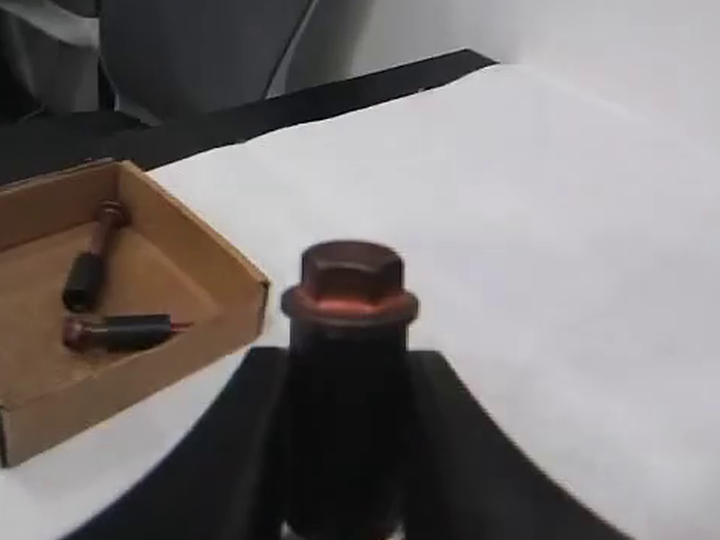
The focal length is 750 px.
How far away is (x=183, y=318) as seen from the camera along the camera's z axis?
44.1 cm

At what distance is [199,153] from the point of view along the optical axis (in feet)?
1.960

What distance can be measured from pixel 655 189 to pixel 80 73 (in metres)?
1.436

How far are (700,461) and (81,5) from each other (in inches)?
50.41

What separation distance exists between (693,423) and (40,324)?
371mm

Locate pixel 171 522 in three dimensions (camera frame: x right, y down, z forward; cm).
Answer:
(-1.7, 2.3, 7.2)

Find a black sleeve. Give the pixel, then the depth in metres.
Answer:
(347, 432), 0.107 metres

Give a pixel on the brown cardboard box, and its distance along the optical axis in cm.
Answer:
(139,368), 37.8 cm

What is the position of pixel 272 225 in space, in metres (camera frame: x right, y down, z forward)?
(-0.062, -0.032, 0.532)

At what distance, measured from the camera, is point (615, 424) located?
17.12 inches

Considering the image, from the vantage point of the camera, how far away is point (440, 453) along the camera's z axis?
8.9cm

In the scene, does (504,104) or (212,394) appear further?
(504,104)

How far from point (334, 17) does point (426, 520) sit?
1018 millimetres

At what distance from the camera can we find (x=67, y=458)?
1.177 ft

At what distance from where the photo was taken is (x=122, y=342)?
408 mm

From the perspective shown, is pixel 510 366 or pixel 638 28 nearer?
pixel 510 366

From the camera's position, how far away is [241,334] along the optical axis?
42.6 cm

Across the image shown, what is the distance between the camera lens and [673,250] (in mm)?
590

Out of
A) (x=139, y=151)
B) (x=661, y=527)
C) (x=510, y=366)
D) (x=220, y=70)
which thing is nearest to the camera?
(x=661, y=527)
